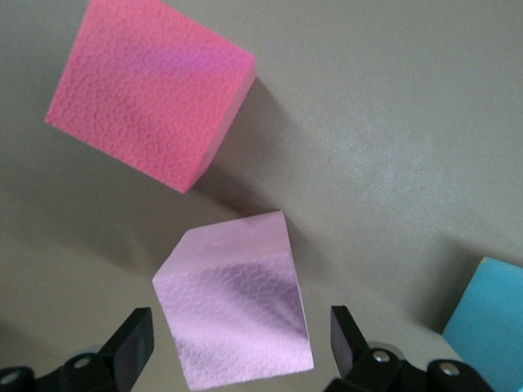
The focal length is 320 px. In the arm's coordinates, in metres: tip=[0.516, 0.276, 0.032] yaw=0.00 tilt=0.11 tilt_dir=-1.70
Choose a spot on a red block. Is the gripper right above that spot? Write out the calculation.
Red block: pixel (151, 86)
Going straight down, the gripper lands at: (242, 312)
Error right in the image ≈ -0.028 m
Error up in the image ≈ 0.109 m
Image right, in the arm's axes = (cos(yaw), sin(yaw)) = (cos(0.00), sin(0.00)) = (1.000, 0.000)
Image up, in the arm's axes = (-sin(yaw), cos(yaw)) = (0.000, 1.000)
Move = error right × image right + error up × image up = -0.028 × (1.000, 0.000) + 0.109 × (0.000, 1.000) = (-0.028, 0.109) m
Goal = tip + move = (0.516, 0.276) + (-0.028, 0.109) = (0.488, 0.385) m
Length of the move = √((-0.028)² + 0.109²) = 0.113 m
Lined up (within 0.02 m)? 0.113 ≥ 0.02, so no
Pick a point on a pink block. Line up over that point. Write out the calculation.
Pink block: pixel (237, 315)
Going straight down, the gripper lands at: (242, 312)
Error right in the image ≈ 0.000 m
Error up in the image ≈ 0.018 m
Image right, in the arm's axes = (cos(yaw), sin(yaw)) = (cos(0.00), sin(0.00)) = (1.000, 0.000)
Image up, in the arm's axes = (-sin(yaw), cos(yaw)) = (0.000, 1.000)
Move = error right × image right + error up × image up = 0.000 × (1.000, 0.000) + 0.018 × (0.000, 1.000) = (0.000, 0.018) m
Goal = tip + move = (0.516, 0.276) + (0.000, 0.018) = (0.516, 0.294) m
Length of the move = √(0.000² + 0.018²) = 0.018 m
Lined up already (within 0.02 m)? 0.018 < 0.02, so yes
